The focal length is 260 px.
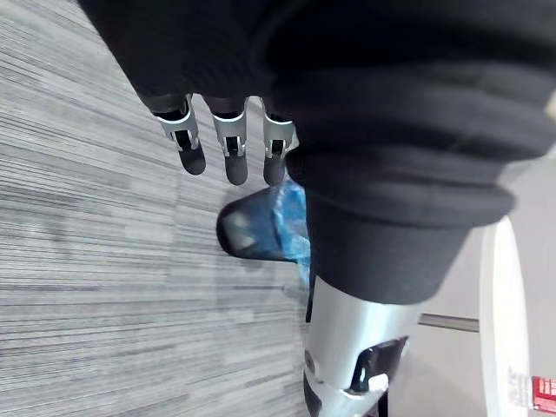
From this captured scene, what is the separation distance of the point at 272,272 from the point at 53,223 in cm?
54.2

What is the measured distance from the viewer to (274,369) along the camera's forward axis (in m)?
0.80

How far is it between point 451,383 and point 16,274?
1.46m

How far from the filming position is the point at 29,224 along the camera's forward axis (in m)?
0.45

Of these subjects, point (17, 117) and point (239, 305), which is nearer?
point (17, 117)

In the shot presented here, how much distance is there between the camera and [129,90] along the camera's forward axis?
1.876 ft

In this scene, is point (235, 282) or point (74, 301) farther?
point (235, 282)

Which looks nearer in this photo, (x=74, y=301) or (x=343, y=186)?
(x=343, y=186)

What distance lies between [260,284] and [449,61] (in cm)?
78.1

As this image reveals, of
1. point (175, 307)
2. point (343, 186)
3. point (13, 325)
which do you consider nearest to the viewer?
point (343, 186)

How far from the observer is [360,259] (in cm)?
6.8

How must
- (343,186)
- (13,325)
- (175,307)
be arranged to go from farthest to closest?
(175,307), (13,325), (343,186)

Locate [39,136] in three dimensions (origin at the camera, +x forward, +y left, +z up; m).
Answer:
(0.462, 0.432, 0.142)

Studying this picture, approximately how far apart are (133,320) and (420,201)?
0.63 metres

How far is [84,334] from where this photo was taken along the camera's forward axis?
486 mm

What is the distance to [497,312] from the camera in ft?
1.55

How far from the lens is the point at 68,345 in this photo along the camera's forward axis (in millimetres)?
467

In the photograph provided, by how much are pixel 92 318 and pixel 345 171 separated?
61.0 centimetres

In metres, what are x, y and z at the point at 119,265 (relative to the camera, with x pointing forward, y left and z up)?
(0.534, 0.334, -0.098)

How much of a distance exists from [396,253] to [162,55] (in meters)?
0.08

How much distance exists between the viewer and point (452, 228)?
0.07 m

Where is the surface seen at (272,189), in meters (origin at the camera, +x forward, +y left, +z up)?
(0.579, 0.026, 0.060)

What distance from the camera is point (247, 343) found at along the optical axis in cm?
73.9
